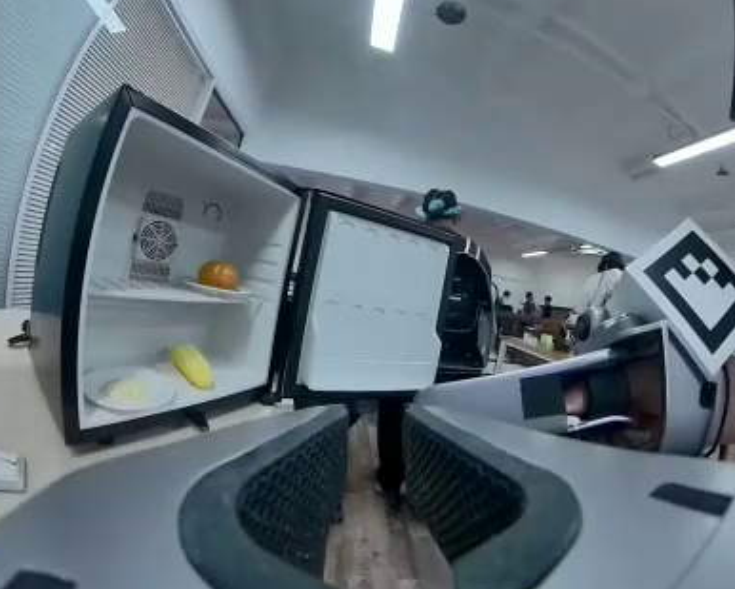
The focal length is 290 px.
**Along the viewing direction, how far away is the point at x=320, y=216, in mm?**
Estimated at 583mm.

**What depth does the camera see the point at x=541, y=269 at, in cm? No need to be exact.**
Somewhere near 445cm.

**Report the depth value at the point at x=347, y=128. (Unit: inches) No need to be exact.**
I'd say 111in.

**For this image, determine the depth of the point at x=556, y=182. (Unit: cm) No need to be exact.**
That's 307cm.

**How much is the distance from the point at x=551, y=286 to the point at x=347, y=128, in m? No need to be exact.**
4.13m or so.

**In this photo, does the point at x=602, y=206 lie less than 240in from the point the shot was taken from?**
Yes.

